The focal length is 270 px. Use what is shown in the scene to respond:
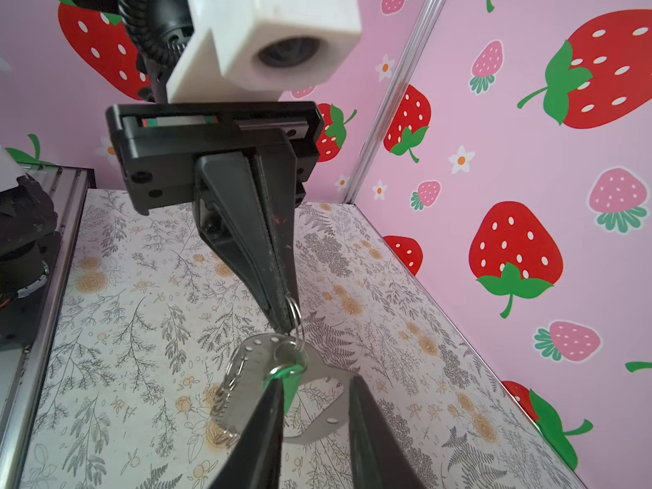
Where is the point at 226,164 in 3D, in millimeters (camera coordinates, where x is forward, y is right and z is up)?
(116, -43, 32)

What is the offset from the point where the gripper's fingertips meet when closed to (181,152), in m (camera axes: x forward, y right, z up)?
(0.013, -0.054, 0.083)

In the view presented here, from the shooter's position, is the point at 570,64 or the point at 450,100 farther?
the point at 450,100

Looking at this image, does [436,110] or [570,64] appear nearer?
[570,64]

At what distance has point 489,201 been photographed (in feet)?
2.04

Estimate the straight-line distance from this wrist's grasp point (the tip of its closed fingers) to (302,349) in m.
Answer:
0.03

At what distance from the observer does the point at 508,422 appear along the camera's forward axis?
1.673ft

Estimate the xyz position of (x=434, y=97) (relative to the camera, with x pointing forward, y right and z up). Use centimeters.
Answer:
(72.2, 28.3, 36.2)

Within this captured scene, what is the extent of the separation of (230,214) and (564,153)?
63.7 centimetres

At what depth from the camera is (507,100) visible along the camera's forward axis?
1.922ft

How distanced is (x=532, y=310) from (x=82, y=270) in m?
0.81

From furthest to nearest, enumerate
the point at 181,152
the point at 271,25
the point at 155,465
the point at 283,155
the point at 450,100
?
the point at 450,100, the point at 155,465, the point at 283,155, the point at 181,152, the point at 271,25

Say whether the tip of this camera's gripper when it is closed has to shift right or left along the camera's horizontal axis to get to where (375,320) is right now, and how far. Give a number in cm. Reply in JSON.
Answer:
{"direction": "right", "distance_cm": 10.7}

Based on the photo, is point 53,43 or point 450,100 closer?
point 53,43

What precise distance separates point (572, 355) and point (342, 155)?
70.3 centimetres

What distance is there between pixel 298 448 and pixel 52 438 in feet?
0.87

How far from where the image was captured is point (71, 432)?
0.942ft

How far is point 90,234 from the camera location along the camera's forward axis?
18.69 inches

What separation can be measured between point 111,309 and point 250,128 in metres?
0.41

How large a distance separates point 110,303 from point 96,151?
14.80 inches

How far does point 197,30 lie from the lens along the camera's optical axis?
83mm

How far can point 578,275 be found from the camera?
0.50 m

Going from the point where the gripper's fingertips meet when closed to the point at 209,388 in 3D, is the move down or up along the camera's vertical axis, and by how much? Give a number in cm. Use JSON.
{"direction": "down", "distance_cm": 13.4}

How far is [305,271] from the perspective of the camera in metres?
0.61

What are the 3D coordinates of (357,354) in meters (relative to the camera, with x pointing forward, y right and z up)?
(0.496, 0.054, -0.183)

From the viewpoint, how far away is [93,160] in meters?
0.59

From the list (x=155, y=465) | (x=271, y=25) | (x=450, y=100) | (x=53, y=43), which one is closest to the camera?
(x=271, y=25)
